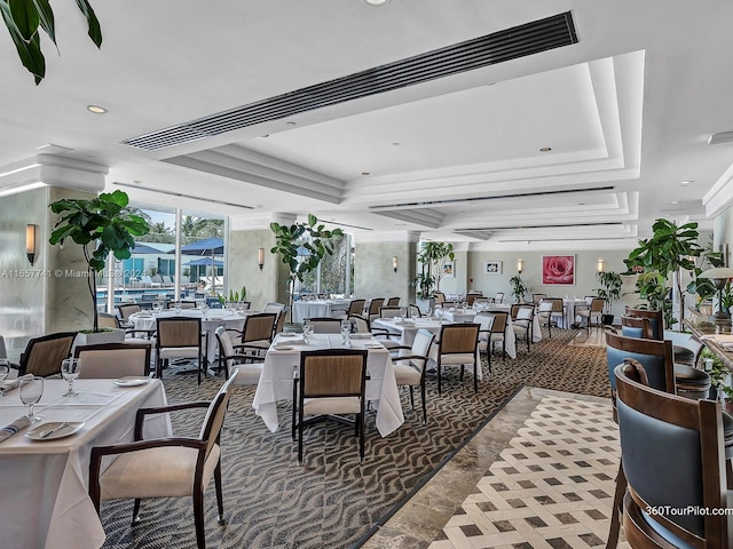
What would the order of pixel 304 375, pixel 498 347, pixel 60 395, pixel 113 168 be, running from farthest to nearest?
pixel 498 347 → pixel 113 168 → pixel 304 375 → pixel 60 395

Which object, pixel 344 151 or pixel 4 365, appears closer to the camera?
pixel 4 365

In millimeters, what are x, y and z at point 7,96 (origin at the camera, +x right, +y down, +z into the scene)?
(-2857, -1417, 3531)

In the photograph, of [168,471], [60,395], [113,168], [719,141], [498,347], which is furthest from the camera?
[498,347]

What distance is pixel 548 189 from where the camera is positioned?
6652 mm

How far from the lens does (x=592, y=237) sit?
1462 cm

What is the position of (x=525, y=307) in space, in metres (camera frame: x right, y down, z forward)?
(3.36, 0.69, 9.39)

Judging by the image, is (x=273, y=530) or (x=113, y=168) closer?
(x=273, y=530)

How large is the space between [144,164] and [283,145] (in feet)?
5.83

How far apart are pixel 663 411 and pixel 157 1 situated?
289 cm

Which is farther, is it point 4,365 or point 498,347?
point 498,347

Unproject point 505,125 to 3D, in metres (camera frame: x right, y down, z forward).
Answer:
(1.61, -1.73, 5.13)

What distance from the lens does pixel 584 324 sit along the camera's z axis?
1424 cm

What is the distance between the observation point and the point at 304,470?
3.28 metres

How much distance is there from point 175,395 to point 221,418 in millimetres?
3228

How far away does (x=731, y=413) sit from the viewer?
276 centimetres

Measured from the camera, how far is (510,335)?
729 centimetres

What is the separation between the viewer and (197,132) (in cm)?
430

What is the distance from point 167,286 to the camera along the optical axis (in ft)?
33.8

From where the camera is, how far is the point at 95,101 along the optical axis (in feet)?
11.9

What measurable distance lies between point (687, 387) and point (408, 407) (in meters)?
2.58

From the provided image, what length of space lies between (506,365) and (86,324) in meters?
6.19

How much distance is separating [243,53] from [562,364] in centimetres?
694
